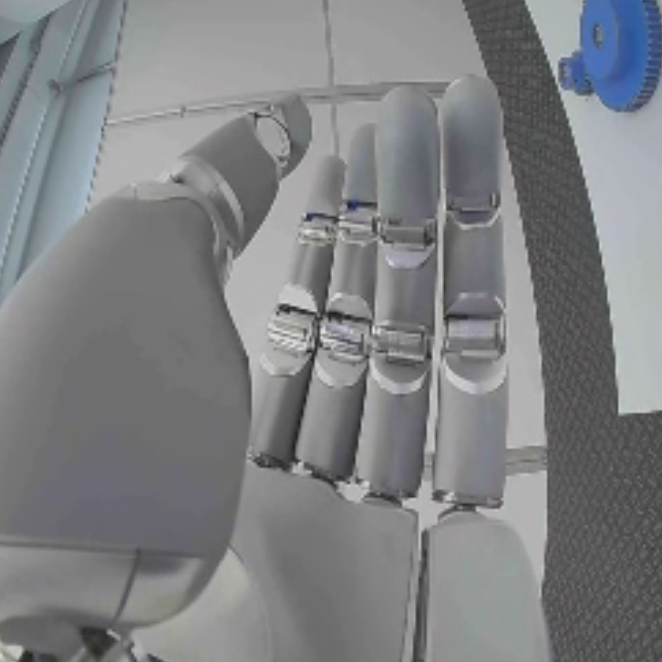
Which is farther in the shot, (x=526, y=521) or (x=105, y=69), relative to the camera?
(x=105, y=69)

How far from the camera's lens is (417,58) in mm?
1071

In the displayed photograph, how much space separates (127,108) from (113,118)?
0.060m

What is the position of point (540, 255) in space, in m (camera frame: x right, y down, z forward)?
(0.197, -0.047, 0.327)

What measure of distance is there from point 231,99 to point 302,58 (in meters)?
0.262

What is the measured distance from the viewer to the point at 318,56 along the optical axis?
42.44 inches

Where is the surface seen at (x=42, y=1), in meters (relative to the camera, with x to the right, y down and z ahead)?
(-1.153, -1.102, 0.958)

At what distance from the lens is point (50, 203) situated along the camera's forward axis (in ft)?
4.660

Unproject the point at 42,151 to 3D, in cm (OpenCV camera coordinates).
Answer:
(-150.7, -74.1, 145.6)

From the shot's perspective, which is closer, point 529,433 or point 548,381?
point 548,381

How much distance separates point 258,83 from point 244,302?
59.2 centimetres

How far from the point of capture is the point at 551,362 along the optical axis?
323 mm

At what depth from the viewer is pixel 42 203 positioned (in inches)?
56.02

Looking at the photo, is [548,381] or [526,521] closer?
[548,381]

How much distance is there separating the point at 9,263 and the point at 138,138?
977 millimetres

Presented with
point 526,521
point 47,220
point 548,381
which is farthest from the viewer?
point 47,220

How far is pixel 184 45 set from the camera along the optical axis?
3.624 feet

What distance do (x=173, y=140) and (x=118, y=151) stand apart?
0.689ft

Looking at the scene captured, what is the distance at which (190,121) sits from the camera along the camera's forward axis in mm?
1056

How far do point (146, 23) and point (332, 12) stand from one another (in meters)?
0.754

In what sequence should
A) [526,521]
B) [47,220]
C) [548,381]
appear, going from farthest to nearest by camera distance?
1. [47,220]
2. [526,521]
3. [548,381]

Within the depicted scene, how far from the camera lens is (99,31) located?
5.156ft

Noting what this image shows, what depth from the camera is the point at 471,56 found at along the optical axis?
3.507ft
